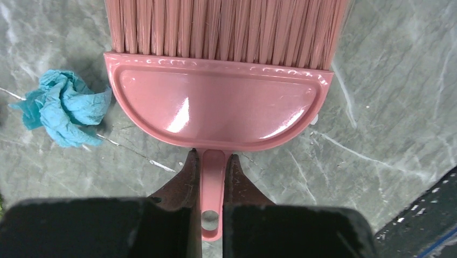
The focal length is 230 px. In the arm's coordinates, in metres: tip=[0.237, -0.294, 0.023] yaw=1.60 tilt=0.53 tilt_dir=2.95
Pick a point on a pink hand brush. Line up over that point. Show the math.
Pink hand brush: pixel (215, 102)
Where the gripper would land: (216, 149)
Error right in the picture ≈ -0.002 m
Error up in the picture ≈ 0.038 m
Picture right, in the arm's axes = (cos(yaw), sin(yaw)) = (cos(1.60), sin(1.60)) = (-0.029, 1.000)
Picture up, in the arm's axes = (-sin(yaw), cos(yaw)) = (-1.000, -0.029)
Move = error right × picture right + error up × picture up = -0.002 × (-0.029, 1.000) + 0.038 × (-1.000, -0.029) = (-0.038, -0.003) m
Target = tip + move = (0.237, -0.294) + (-0.038, -0.003) = (0.199, -0.297) m
Distance to move = √((-0.038)² + (-0.003)²) = 0.038 m
Lined up already (within 0.02 m)? 0.038 ≥ 0.02, so no
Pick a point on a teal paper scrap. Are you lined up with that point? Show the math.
Teal paper scrap: pixel (64, 107)
Where the gripper would land: (216, 149)
Error right in the picture ≈ -0.078 m
Error up in the picture ≈ 0.038 m
Picture right, in the arm's axes = (cos(yaw), sin(yaw)) = (cos(1.60), sin(1.60)) = (-0.029, 1.000)
Picture up, in the arm's axes = (-sin(yaw), cos(yaw)) = (-1.000, -0.029)
Move = error right × picture right + error up × picture up = -0.078 × (-0.029, 1.000) + 0.038 × (-1.000, -0.029) = (-0.036, -0.079) m
Target = tip + move = (0.237, -0.294) + (-0.036, -0.079) = (0.201, -0.373) m
Distance to move = √((-0.036)² + (-0.079)²) = 0.087 m
Lined up (within 0.02 m)? 0.087 ≥ 0.02, so no
